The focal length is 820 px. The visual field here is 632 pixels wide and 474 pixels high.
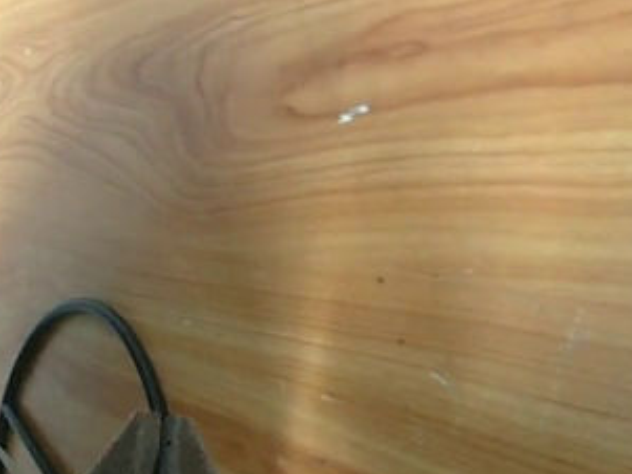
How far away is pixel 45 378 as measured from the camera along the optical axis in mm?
307

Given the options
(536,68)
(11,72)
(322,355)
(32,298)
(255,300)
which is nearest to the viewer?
(536,68)

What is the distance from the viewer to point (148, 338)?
0.826 ft

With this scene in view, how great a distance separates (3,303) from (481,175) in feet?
0.83

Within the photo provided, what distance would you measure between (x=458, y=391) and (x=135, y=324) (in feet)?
0.42

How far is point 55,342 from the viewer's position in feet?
0.99

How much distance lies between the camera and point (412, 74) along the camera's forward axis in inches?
7.25

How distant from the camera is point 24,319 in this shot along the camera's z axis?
32.8cm

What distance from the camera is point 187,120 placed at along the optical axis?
0.823 ft

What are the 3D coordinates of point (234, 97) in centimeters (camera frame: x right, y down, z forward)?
(-2.4, -3.9, 23.5)

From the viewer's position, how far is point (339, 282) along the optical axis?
19.1 centimetres

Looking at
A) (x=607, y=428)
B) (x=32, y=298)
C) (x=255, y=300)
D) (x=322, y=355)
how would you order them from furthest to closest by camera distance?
(x=32, y=298) → (x=255, y=300) → (x=322, y=355) → (x=607, y=428)

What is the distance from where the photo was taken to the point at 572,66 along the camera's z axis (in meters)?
0.16

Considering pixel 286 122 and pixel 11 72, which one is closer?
pixel 286 122

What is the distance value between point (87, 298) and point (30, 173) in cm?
9.0

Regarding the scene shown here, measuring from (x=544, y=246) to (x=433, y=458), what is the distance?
46 millimetres

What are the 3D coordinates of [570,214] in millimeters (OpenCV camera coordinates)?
(44, -3, 151)

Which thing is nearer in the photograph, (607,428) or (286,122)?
(607,428)

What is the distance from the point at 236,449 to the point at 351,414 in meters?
0.04

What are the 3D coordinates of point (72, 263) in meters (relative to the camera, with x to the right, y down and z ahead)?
(-0.092, 0.010, 0.301)

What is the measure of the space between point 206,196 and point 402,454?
10.2cm

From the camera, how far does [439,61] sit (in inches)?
7.05

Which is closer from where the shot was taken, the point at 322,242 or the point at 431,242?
the point at 431,242
